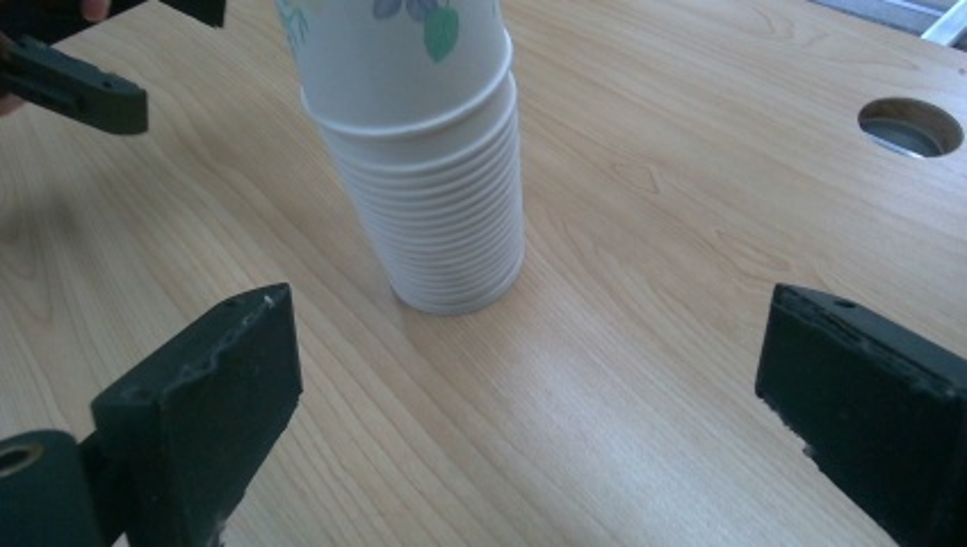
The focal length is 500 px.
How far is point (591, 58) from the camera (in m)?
0.339
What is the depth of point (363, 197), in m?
0.182
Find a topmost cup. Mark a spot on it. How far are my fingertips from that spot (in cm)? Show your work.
Where the fingertips would meet: at (521, 301), depth ≈ 11.2 cm
Topmost cup: at (400, 60), depth ≈ 13.4 cm
Forward = object depth - fingertip depth = 13.4 - 11.2 = 2.2 cm
Right of the fingertips ≈ -3.1 cm
Down from the fingertips ≈ -6.4 cm
Straight-line distance = √(forward² + right² + down²) = √(2.2² + (-3.1)² + (-6.4)²) = 7.4 cm
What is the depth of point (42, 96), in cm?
17.7
